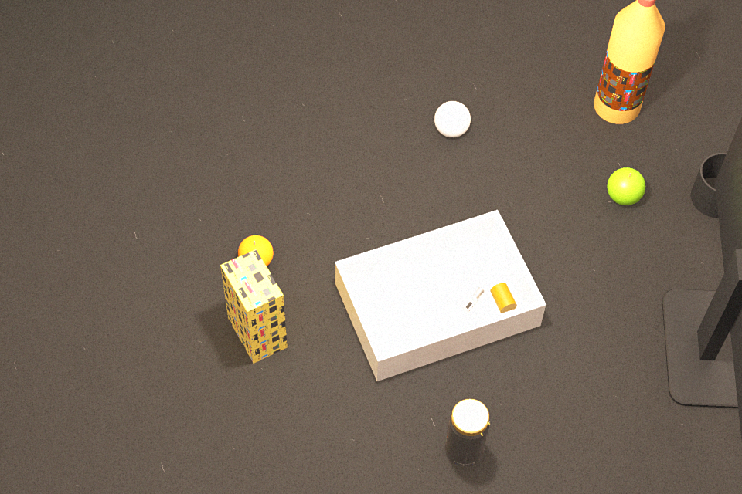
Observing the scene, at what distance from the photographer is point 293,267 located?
242.0cm

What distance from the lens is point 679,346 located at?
234.1 centimetres

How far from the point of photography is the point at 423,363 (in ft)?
7.600

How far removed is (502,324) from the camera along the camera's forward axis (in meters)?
2.305

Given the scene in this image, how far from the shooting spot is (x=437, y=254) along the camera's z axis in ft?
7.977

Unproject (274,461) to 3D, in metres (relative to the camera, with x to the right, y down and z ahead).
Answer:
(-0.155, 0.346, 2.232)

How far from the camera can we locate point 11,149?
2.540 m

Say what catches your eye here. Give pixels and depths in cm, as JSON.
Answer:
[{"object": "jar", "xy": [467, 432], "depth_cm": 212.1}, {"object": "cylinder", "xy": [503, 297], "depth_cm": 235.7}]

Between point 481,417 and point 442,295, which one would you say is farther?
point 442,295

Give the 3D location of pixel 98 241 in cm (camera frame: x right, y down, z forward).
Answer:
(-48.0, -1.0, 244.1)

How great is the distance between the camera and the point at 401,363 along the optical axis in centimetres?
228.4

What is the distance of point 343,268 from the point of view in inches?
91.87

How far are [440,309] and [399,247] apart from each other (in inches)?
5.08

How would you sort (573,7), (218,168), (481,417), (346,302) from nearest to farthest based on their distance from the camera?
(481,417)
(346,302)
(218,168)
(573,7)

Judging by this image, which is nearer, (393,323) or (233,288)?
(233,288)

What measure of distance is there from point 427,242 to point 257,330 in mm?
346

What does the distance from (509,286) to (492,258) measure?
0.204 ft

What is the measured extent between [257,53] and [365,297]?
0.577 meters
